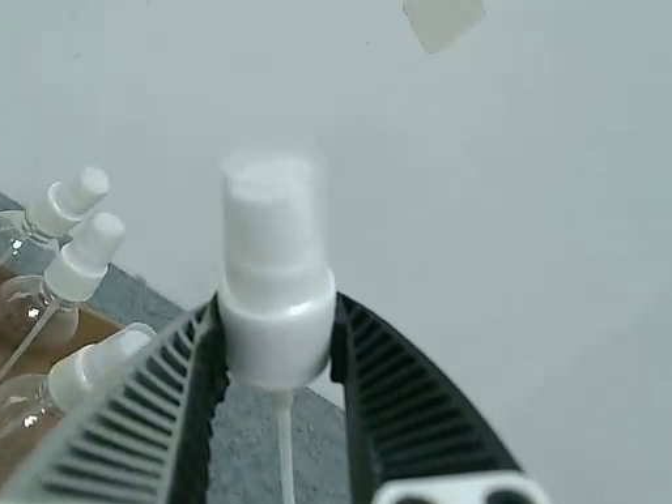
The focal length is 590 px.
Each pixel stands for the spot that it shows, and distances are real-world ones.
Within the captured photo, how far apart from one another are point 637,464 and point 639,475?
0.045 ft

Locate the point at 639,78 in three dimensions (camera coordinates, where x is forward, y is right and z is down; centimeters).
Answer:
(60.9, 30.4, -17.4)

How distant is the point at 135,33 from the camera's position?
47.9cm

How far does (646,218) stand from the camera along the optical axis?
0.688 m

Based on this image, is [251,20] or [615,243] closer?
[251,20]

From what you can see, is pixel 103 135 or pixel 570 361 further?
pixel 570 361

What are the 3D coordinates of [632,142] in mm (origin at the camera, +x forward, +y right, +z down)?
(637, 310, -114)

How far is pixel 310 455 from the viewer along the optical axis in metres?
0.518

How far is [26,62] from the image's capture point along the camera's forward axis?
472mm

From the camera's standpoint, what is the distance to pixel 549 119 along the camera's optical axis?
0.606 m

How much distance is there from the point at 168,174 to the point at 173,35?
12.5 centimetres

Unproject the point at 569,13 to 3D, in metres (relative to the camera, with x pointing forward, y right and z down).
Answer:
(0.565, 0.218, -0.223)

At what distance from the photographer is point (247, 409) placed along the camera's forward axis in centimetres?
48.7

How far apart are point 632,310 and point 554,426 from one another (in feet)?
0.598

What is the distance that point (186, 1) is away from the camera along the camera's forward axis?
47.7 cm

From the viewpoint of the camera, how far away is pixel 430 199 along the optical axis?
0.625 metres

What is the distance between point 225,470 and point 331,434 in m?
0.180

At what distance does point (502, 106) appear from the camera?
58.8 centimetres

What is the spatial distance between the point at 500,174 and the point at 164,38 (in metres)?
0.355

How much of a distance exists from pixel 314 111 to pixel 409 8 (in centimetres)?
12.2
